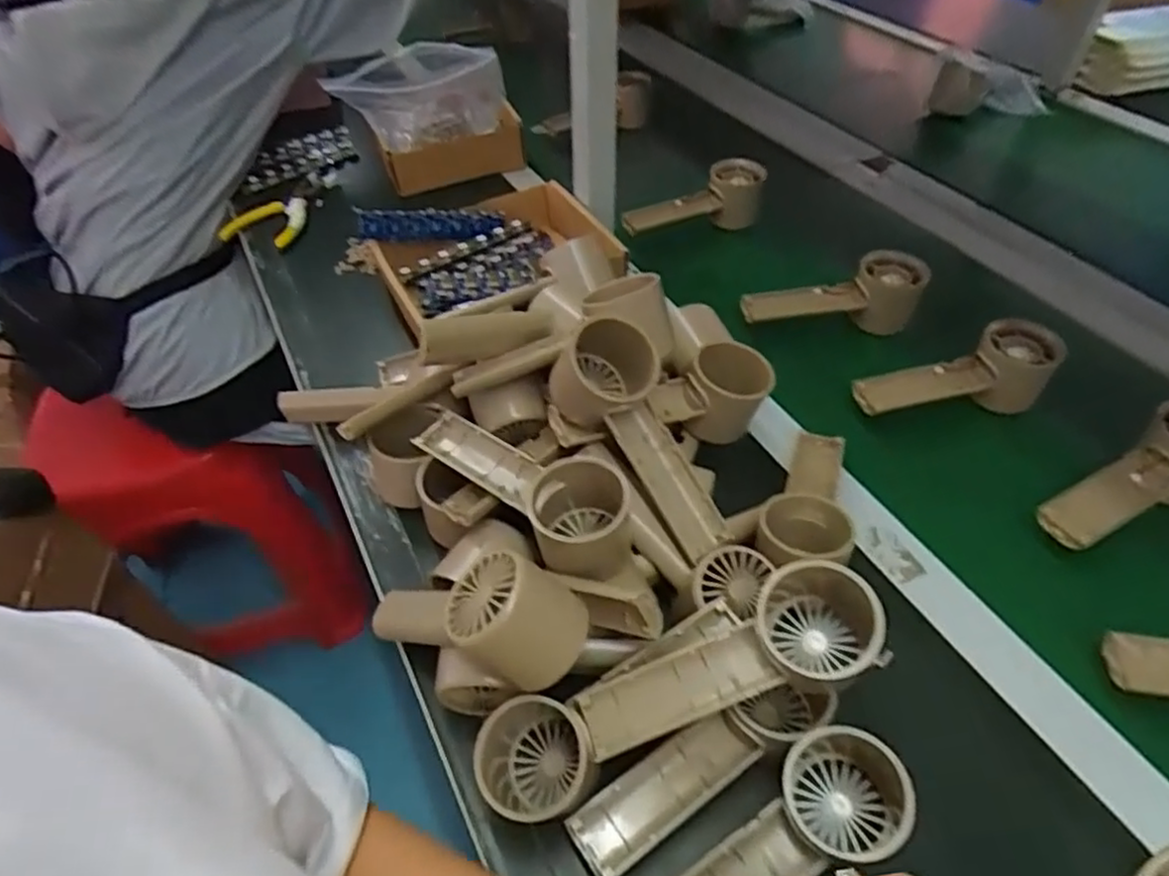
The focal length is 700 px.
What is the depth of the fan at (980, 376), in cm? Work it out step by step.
Opposite edges: (852, 382), (1050, 378)
Physical size ≈ 15.8 cm
Size in the image = √((1050 - 852)² + (382 - 378)²) = 198 px
Depth = focal length × physical size / size in the image = 700 × 15.8 / 198 = 55.9 cm
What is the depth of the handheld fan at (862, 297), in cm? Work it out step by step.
Opposite edges: (741, 298), (913, 314)
Physical size ≈ 15.8 cm
Size in the image = √((913 - 741)² + (314 - 298)²) = 173 px
Depth = focal length × physical size / size in the image = 700 × 15.8 / 173 = 63.9 cm
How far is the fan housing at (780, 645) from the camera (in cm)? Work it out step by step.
Opposite edges: (570, 702), (880, 600)
Physical size ≈ 17.2 cm
Size in the image = √((880 - 570)² + (702 - 600)²) = 326 px
Depth = focal length × physical size / size in the image = 700 × 17.2 / 326 = 36.9 cm
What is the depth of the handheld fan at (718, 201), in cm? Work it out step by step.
Opposite edges: (622, 214), (760, 208)
Physical size ≈ 15.0 cm
Size in the image = √((760 - 622)² + (214 - 208)²) = 138 px
Depth = focal length × physical size / size in the image = 700 × 15.0 / 138 = 76.1 cm
